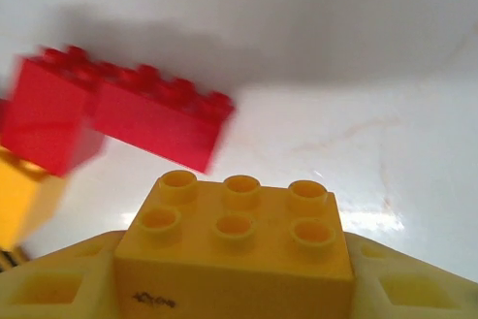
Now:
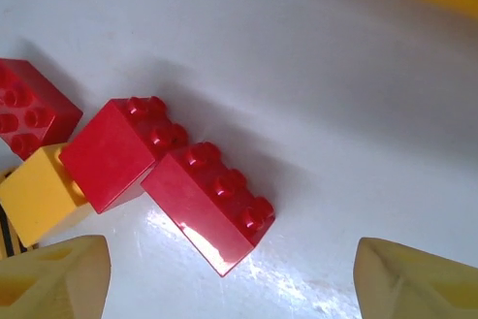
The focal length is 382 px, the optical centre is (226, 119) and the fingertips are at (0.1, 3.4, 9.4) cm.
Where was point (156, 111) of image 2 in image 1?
[75, 55]
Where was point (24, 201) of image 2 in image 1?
out of view
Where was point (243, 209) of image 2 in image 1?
[200, 104]
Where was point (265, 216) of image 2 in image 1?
[223, 104]
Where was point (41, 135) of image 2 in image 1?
out of view
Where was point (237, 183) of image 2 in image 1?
[185, 89]
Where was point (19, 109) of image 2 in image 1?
out of view
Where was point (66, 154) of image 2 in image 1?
[5, 137]
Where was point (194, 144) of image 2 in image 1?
[126, 70]
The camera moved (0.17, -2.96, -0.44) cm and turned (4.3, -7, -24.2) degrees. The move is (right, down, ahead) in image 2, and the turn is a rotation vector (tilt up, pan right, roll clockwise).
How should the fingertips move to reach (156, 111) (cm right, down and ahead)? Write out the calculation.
In image 1: (75, 55)
Lens distortion: small
Corrected for the turn = (75, 55) rotated by (-4.3, 7, 24.2) degrees = (158, 41)
Parallax in y = 41 - 111 = -70 px
Pixels from centre = 41 - 119 = -78 px
Depth = (focal length * move down - pixels from centre * move ahead) / parallax = (382 * (-2.96) - (-78) * (-0.44)) / (-70) = (-1130.72 - 34.32) / (-70) = -1165.04 / (-70) = 16.6 cm
Right of the camera = (x - centre x) * depth / focal length = (156 - 226) * 16.6 / 382 = -3.0 cm
Down from the camera = (y - centre y) * depth / focal length = (111 - 119) * 16.6 / 382 = -0.3 cm
From the fingertips = (right, down, depth) - fingertips = (-3.0, -0.3, 16.6) - (0.1, 3.4, 9.4) = (-3.1, -3.7, 7.2) cm
Between the fingers? no
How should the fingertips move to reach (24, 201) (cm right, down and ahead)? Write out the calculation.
In image 1: out of view, so can't triangulate
Depth ~ 17.2 cm
Right of the camera = (x - centre x) * depth / focal length = (24 - 226) * 17.2 / 382 = -9.1 cm
Down from the camera = (y - centre y) * depth / focal length = (201 - 119) * 17.2 / 382 = 3.7 cm
From the fingertips = (right, down, depth) - fingertips = (-9.1, 3.7, 17.2) - (0.1, 3.4, 9.4) = (-9.2, 0.3, 7.8) cm
Between the fingers? no
